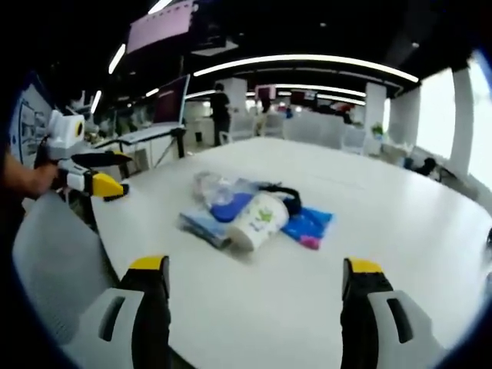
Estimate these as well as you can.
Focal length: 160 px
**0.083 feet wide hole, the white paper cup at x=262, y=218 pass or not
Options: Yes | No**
No

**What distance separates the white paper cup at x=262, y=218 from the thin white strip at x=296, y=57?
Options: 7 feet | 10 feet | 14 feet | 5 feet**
14 feet

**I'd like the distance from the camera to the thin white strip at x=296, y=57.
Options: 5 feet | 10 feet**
10 feet

